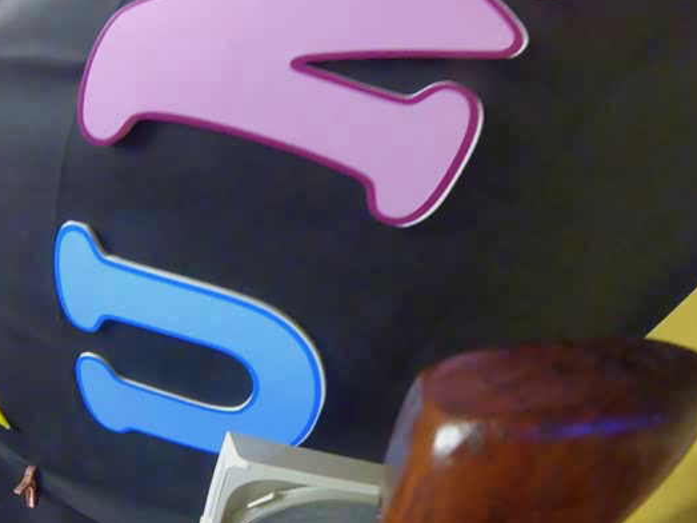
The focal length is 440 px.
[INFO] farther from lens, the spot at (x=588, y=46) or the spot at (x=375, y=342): The spot at (x=375, y=342).
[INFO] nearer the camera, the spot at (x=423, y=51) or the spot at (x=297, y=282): The spot at (x=423, y=51).
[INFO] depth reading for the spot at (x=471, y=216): 0.308 m.
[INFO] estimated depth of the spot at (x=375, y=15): 0.230 m.
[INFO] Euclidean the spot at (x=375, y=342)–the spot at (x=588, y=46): 0.326 m.
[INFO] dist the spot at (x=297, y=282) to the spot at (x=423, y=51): 0.215 m.
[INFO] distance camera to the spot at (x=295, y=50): 0.247 m.
